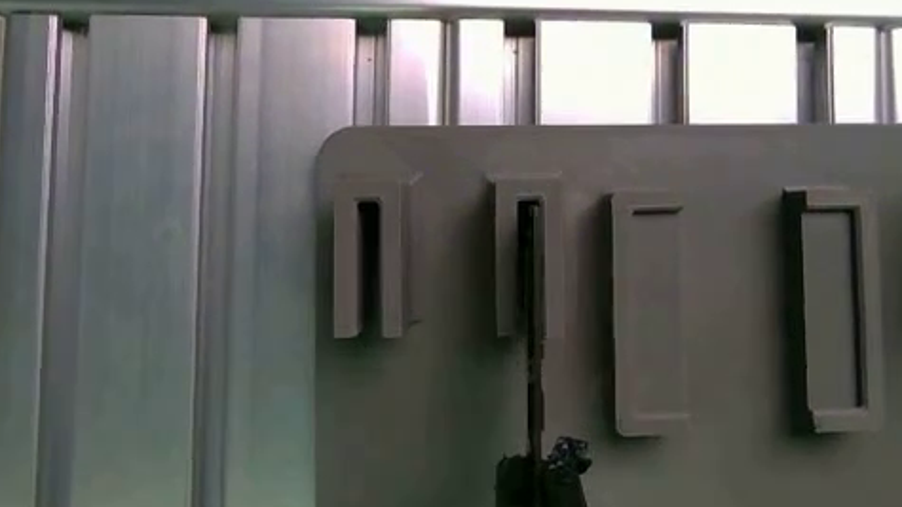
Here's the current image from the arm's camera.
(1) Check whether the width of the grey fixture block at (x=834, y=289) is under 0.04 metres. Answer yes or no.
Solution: yes
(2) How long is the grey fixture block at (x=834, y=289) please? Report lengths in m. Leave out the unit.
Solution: 0.058
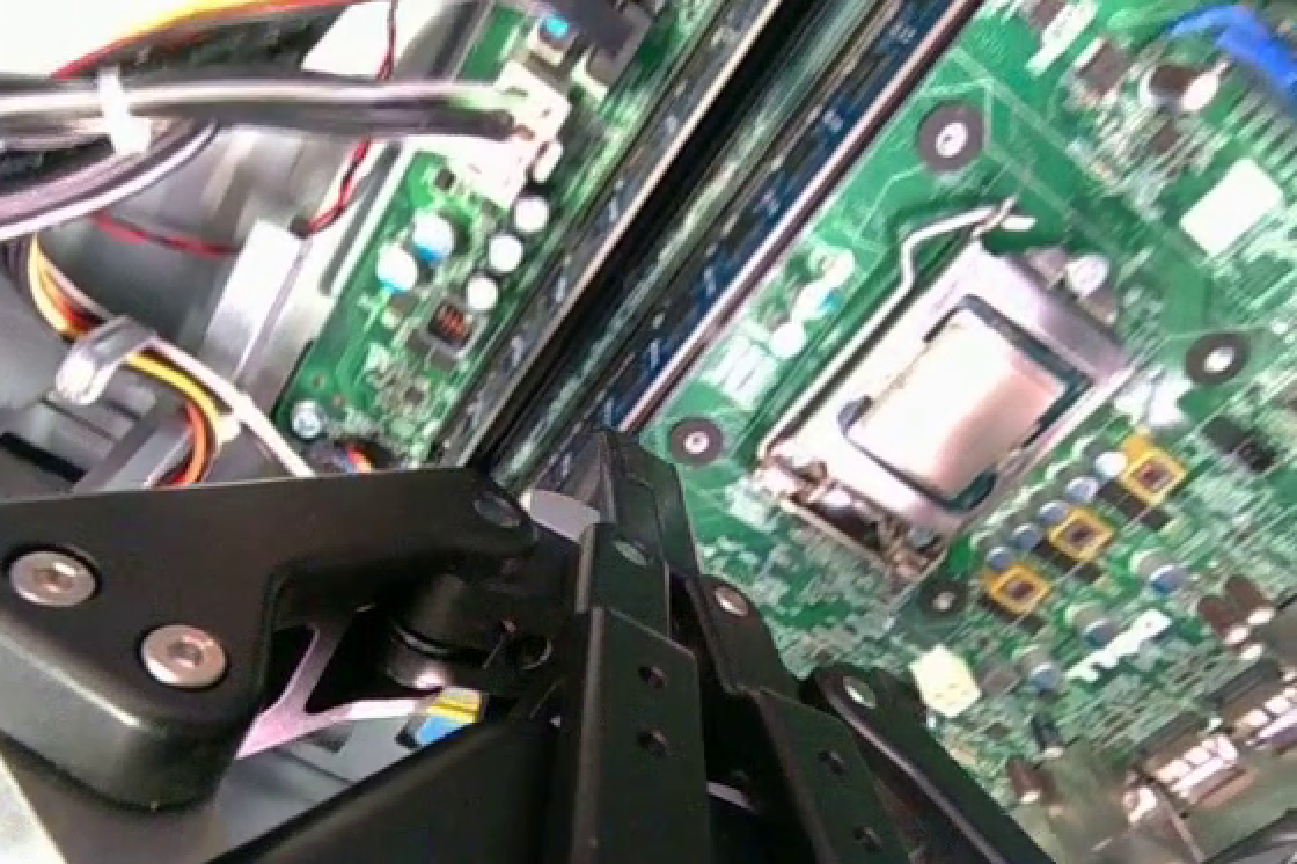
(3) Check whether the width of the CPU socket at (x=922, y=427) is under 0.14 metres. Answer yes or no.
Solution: yes
